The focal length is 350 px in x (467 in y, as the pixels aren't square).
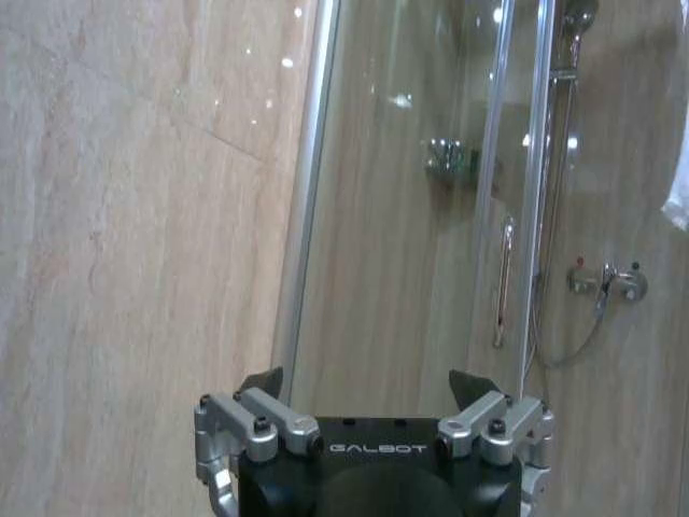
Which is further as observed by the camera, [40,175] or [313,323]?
[313,323]

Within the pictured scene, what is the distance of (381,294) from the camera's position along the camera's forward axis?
0.605m

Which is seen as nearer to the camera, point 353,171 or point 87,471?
point 87,471

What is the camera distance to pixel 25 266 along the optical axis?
36.4cm

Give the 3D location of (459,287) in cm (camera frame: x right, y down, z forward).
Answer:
(16.6, 2.6, 53.5)

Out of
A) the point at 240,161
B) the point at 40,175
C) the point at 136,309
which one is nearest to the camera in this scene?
the point at 40,175

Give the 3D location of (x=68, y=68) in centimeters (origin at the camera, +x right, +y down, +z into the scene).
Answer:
(-30.5, -15.9, 37.5)

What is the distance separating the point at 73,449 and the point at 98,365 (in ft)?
0.251

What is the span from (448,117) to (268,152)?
0.312m

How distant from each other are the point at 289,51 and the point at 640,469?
3.946ft

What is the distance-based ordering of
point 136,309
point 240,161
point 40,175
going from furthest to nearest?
point 240,161 > point 136,309 > point 40,175

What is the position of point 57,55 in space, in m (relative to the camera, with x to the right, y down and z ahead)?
(-0.309, -0.166, 0.368)

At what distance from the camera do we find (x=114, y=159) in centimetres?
42.1

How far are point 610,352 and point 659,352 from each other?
10.9cm

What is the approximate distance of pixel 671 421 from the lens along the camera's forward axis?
3.100ft

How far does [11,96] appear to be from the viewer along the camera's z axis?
1.123 ft

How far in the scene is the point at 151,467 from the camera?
499 mm

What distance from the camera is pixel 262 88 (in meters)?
0.594

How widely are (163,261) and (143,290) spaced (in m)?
0.038

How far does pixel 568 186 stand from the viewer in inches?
45.27

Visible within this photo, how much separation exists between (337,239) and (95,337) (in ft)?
1.273

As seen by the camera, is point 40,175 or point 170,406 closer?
point 40,175

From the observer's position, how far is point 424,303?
564mm
